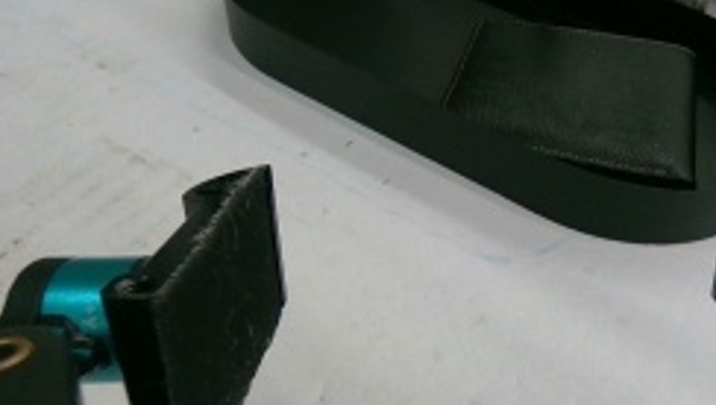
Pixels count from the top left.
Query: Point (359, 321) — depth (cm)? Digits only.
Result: 21.6
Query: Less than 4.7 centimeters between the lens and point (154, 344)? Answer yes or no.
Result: No.
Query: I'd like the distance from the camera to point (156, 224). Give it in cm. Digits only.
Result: 24.9
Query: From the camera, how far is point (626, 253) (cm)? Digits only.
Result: 23.5
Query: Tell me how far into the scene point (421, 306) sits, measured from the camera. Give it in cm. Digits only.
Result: 22.0
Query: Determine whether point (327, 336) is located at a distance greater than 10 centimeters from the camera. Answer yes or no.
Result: Yes.
